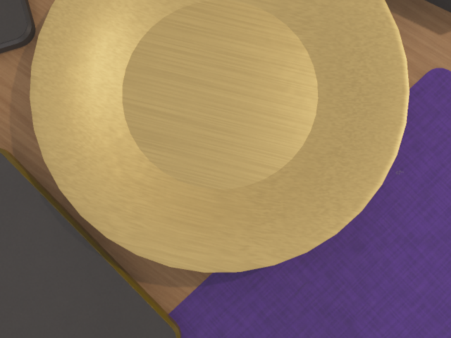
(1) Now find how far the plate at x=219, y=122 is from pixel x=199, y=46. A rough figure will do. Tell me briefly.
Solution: I'd say 0.05 m.
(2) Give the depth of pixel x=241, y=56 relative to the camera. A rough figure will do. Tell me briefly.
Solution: 0.23 m, roughly.
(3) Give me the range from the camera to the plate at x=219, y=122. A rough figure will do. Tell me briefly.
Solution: The depth is 0.22 m.
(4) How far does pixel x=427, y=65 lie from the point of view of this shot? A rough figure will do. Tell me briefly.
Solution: Its depth is about 0.23 m.
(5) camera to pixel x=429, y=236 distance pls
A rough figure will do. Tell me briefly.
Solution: About 0.22 m from the camera.
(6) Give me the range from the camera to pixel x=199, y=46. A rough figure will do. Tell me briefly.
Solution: About 0.23 m.
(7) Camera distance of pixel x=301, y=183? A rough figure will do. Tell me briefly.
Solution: Maybe 0.21 m.
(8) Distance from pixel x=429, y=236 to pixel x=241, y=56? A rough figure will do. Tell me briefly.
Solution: They're about 0.15 m apart.
